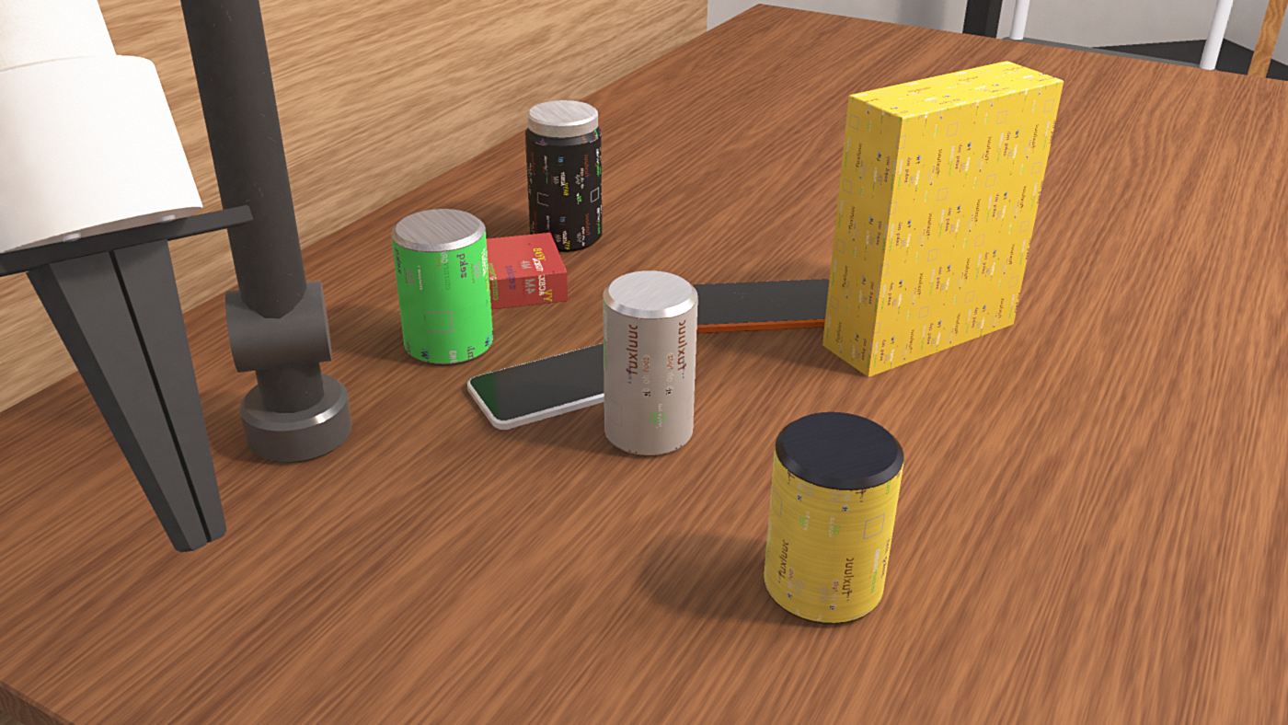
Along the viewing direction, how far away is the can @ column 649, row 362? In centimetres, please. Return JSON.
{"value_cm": 78.5}
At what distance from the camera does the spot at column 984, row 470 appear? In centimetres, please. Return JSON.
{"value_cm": 82.1}
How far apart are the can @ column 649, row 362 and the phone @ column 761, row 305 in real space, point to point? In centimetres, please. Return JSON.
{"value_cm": 25.0}
